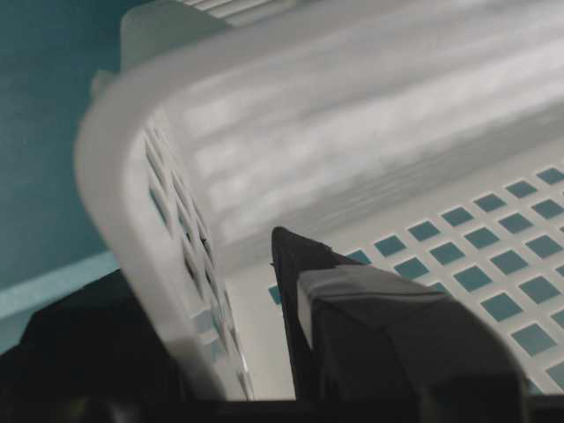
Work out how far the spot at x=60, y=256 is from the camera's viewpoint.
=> Roughly 242 mm from the viewpoint.
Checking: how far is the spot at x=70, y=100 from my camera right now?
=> Close to 220 mm.
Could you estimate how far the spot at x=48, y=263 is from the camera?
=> Close to 241 mm.
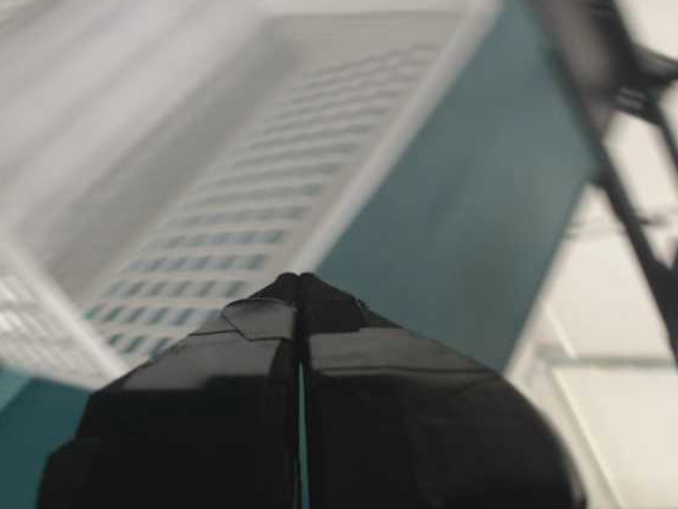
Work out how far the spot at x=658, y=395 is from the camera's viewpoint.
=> Roughly 1865 mm from the viewpoint.
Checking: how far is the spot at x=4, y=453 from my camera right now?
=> Close to 315 mm.
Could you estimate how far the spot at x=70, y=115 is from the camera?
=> Close to 349 mm.
